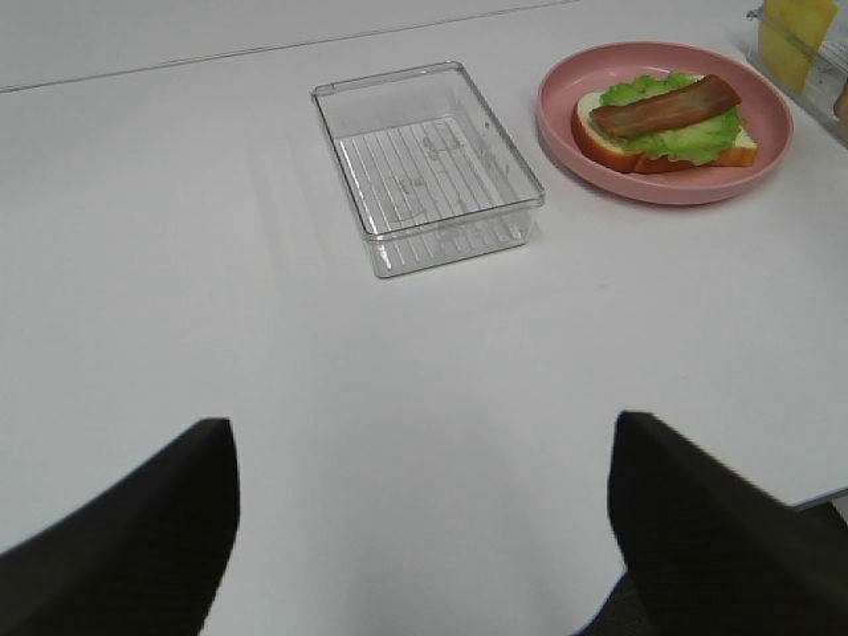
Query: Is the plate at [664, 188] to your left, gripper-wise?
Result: nope
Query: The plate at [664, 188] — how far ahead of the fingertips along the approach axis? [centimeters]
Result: About 39.1 cm.
